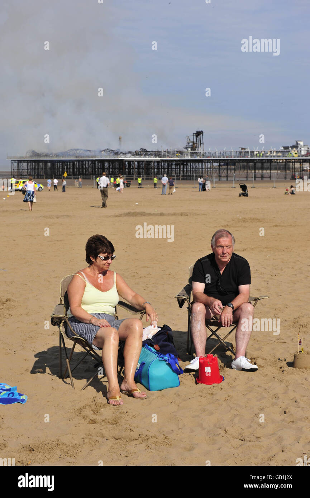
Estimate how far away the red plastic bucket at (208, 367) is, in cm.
479.3
